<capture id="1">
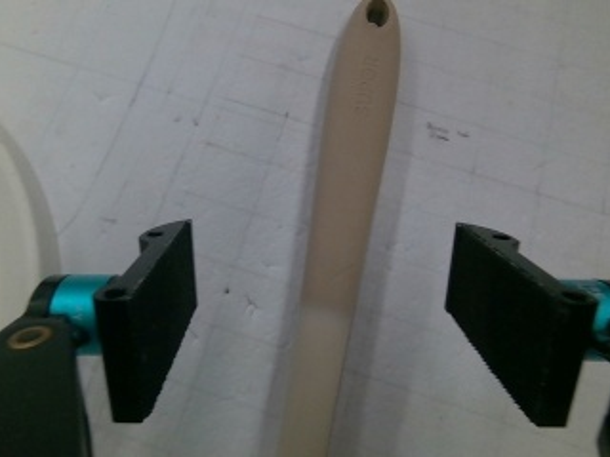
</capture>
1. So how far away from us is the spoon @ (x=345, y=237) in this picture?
12.6 centimeters
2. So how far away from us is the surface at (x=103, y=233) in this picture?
13.5 centimeters
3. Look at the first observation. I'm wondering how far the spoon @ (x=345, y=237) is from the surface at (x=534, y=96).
10.0 centimeters
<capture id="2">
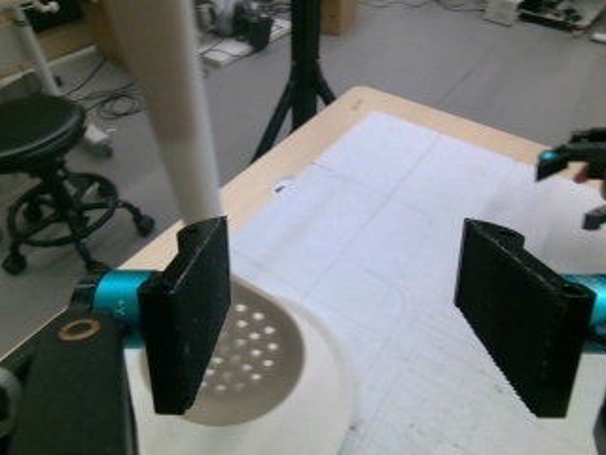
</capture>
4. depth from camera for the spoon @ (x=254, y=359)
26.6 centimeters
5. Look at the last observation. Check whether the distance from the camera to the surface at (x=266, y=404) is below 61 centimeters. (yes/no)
yes
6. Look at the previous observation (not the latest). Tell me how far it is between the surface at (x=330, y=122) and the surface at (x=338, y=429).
9.7 centimeters
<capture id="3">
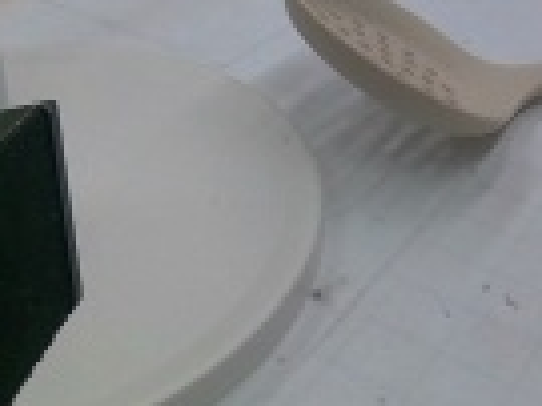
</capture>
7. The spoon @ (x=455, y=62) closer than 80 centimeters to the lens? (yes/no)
yes
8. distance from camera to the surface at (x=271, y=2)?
43.8 centimeters
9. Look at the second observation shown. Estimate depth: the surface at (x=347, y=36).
248.6 centimeters
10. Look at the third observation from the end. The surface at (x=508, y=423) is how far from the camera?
13.1 centimeters
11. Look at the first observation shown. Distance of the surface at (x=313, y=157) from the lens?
14.9 centimeters
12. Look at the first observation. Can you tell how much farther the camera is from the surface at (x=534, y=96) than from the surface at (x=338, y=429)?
3.7 centimeters
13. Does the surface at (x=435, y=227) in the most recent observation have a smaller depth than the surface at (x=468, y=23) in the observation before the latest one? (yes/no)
yes
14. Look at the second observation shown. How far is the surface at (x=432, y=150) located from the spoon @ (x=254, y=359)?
49.8 centimeters
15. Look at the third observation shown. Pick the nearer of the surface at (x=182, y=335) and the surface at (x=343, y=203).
the surface at (x=182, y=335)
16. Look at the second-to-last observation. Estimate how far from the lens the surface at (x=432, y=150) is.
65.2 centimeters
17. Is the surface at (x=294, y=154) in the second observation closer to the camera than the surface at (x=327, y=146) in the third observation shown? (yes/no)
no
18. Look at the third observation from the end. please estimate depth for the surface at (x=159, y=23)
15.8 centimeters
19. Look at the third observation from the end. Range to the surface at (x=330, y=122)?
13.8 centimeters
